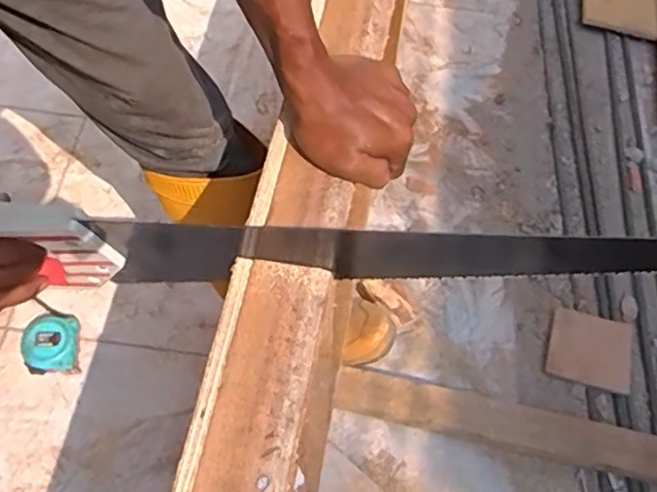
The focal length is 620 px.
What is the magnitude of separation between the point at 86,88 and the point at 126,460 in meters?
0.527

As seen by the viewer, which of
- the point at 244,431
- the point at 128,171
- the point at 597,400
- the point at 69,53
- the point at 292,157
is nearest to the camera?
the point at 244,431

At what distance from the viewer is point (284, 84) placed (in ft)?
1.429

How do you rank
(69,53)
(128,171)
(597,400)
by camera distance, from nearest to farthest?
(69,53)
(597,400)
(128,171)

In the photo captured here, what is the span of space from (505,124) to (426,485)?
66.9cm

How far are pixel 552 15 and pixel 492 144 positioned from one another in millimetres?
386

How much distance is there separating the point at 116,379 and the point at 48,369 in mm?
94

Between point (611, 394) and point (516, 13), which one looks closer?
point (611, 394)

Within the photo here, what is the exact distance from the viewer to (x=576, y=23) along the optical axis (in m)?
1.314

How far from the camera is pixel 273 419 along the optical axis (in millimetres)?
385

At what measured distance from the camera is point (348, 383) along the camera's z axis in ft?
2.884

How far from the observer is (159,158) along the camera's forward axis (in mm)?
618

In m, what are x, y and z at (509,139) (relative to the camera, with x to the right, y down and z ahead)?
(0.334, -0.196, 1.156)

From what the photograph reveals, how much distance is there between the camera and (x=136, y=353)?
0.918 metres

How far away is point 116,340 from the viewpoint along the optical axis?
0.923 meters

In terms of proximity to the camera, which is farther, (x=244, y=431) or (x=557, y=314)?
(x=557, y=314)

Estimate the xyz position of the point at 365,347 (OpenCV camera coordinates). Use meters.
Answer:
(0.048, 0.132, 0.812)

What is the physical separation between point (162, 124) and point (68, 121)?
64.4 centimetres

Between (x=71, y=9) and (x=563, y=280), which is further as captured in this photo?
(x=563, y=280)

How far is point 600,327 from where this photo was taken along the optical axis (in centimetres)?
97.1

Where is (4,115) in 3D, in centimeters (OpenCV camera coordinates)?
(-57.8, -23.3, 110.0)

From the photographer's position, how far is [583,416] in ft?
2.907

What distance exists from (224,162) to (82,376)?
17.88 inches
